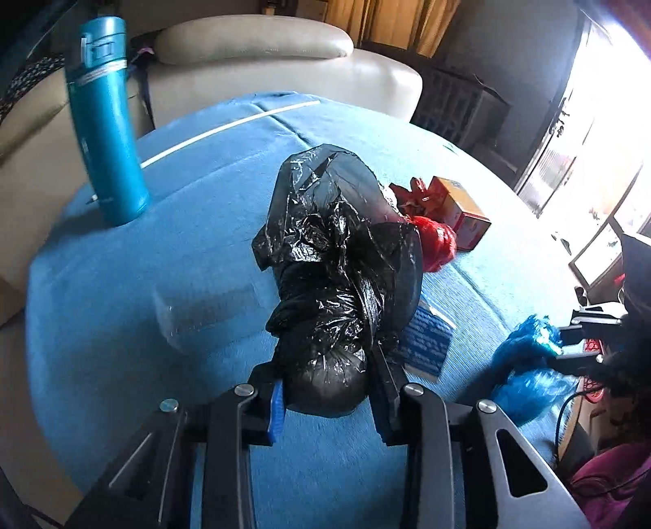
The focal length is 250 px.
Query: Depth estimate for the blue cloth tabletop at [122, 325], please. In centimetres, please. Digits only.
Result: 14.3
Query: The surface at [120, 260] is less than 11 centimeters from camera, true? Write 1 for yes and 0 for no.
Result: 0
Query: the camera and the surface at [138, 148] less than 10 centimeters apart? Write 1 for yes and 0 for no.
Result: 0
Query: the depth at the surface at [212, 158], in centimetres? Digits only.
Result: 29.4
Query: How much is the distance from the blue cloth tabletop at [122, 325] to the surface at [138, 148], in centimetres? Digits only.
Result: 35.5
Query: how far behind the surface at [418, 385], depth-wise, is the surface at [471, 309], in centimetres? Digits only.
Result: 13.6
